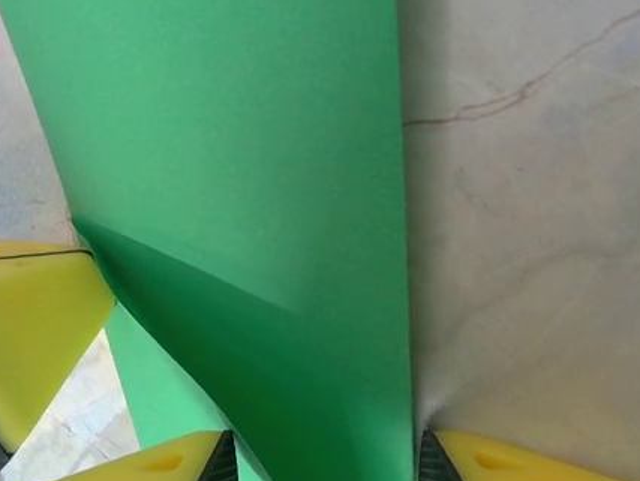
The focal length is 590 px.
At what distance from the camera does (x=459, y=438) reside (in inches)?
3.30

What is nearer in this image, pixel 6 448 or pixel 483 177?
pixel 483 177

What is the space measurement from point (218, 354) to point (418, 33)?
0.08m

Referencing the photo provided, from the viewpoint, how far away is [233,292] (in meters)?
0.11

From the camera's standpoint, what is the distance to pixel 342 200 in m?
0.08

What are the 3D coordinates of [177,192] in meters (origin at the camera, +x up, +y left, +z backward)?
(0.008, 0.025, -0.104)

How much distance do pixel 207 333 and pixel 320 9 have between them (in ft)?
0.23

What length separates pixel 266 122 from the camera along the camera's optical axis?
8.3 cm

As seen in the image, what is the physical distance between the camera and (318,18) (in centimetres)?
7.1

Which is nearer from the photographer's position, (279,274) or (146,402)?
(279,274)

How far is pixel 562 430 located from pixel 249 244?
54 mm

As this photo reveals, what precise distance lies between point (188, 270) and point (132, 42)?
0.138 feet

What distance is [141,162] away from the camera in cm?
10.8

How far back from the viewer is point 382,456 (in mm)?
98

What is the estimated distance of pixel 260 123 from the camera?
3.32 inches

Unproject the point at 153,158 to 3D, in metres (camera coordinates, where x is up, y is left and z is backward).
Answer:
(0.015, 0.030, -0.105)

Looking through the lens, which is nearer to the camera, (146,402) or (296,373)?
(296,373)

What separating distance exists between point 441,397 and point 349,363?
1.5cm

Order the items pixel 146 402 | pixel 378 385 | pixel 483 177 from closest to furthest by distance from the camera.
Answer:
pixel 483 177
pixel 378 385
pixel 146 402

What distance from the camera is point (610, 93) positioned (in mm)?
56

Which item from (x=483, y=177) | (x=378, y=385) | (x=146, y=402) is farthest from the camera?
(x=146, y=402)

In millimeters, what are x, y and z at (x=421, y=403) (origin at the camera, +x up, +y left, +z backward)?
(-25, -16, -90)

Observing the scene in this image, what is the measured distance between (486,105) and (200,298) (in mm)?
70
